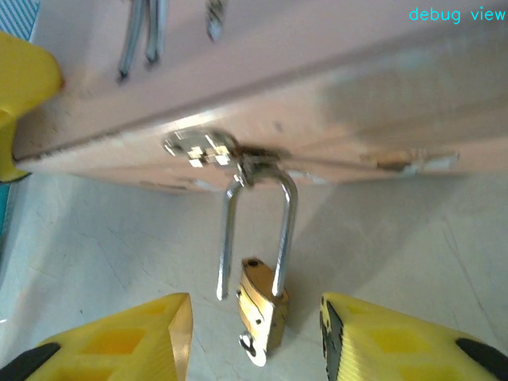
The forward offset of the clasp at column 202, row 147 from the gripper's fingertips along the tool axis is 0.5 inches.
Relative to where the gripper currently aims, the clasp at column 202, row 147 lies 0.6 inches to the left and 1.8 inches up.
